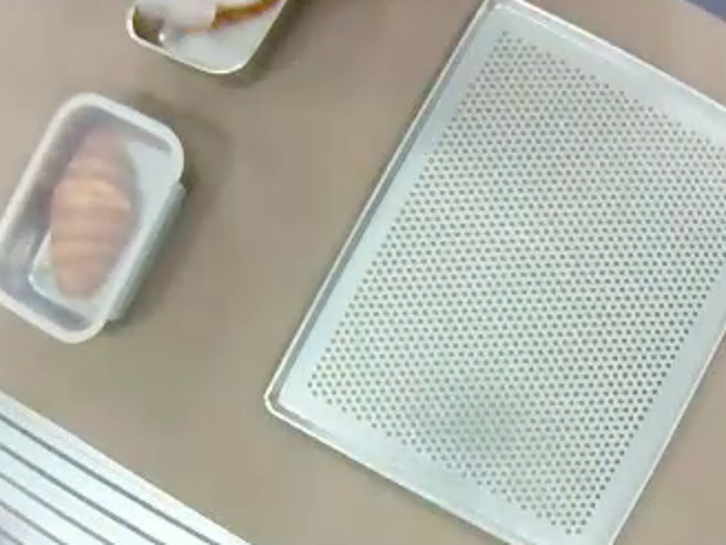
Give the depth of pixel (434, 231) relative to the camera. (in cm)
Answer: 65.6 centimeters.
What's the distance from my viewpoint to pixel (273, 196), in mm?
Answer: 679 millimeters.
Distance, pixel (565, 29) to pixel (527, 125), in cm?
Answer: 9.3 centimeters.
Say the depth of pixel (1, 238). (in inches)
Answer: 25.4 inches.
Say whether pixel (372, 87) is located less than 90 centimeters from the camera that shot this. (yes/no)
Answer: Yes.
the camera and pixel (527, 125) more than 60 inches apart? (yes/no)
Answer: No.
